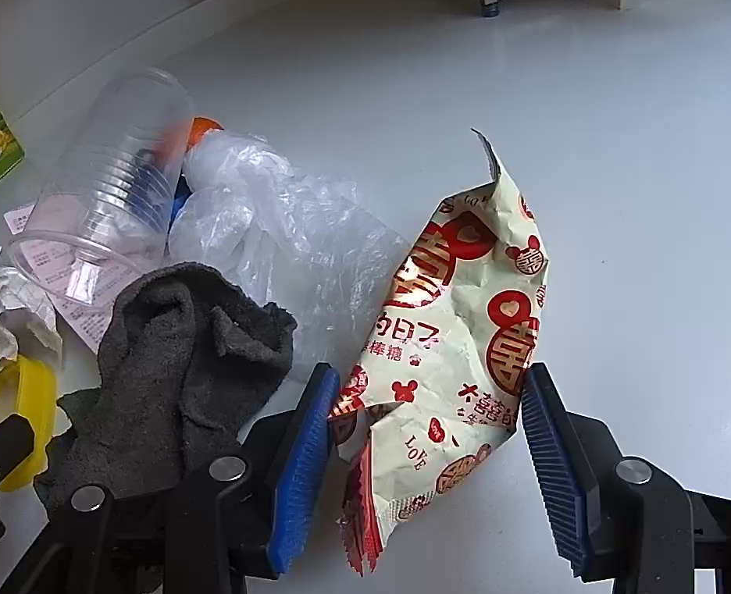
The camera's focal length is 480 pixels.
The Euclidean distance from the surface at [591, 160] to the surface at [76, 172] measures 0.21 m.
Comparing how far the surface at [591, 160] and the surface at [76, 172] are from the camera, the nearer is the surface at [76, 172].
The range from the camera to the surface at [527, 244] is 0.12 m.
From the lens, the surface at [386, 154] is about 0.22 m away.
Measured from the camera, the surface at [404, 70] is 0.27 m away.
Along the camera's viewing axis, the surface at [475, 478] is 0.13 m out.
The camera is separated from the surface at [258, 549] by 0.07 m.
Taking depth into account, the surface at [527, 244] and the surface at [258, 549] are 0.10 m apart.
